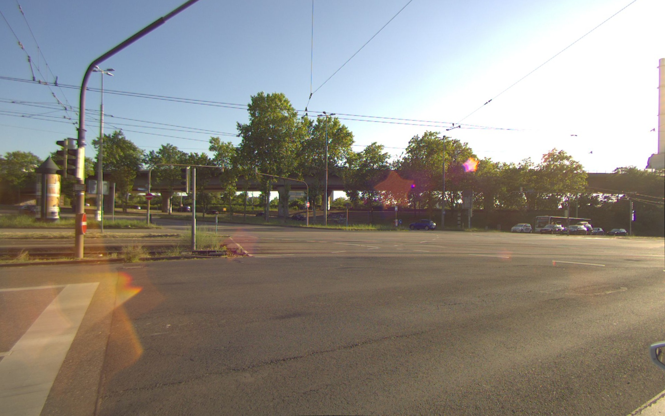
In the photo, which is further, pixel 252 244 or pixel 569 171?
pixel 569 171

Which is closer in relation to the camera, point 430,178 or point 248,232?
point 248,232

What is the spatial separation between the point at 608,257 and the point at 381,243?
915cm

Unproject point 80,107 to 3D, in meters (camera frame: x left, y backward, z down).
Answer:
(7.46, -9.99, -2.89)

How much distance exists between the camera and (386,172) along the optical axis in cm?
7788

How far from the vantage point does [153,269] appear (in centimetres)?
806

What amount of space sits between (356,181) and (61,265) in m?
67.8

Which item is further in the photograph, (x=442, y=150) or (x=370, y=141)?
(x=370, y=141)

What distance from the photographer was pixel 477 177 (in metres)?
64.1

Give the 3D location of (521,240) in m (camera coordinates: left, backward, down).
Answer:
(-11.76, -21.55, 1.84)

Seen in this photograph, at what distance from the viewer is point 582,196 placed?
258 feet

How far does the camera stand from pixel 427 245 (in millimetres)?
16442

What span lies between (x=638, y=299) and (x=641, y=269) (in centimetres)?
513

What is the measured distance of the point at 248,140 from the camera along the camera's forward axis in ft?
144

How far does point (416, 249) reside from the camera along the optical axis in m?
14.8

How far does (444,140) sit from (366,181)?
704 inches

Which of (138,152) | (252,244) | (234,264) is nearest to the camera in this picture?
(234,264)

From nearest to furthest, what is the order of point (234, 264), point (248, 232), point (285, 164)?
1. point (234, 264)
2. point (248, 232)
3. point (285, 164)

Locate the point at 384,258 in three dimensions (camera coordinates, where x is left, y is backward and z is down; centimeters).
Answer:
(-165, -1141, 152)

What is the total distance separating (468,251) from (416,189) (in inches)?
2054

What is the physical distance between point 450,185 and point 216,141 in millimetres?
41192

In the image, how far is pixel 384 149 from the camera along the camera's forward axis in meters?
74.3

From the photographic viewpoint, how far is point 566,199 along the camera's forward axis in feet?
241
